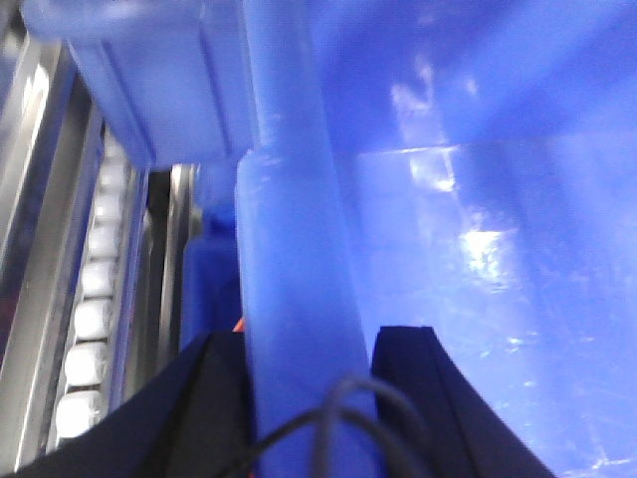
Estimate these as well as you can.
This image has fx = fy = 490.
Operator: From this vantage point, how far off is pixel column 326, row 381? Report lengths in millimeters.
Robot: 98 mm
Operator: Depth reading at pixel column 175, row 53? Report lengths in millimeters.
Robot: 366 mm
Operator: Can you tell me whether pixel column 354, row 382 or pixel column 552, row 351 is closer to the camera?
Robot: pixel column 354, row 382
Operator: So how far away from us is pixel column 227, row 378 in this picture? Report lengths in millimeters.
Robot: 97 mm
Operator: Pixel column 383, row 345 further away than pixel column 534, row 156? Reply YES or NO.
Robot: NO
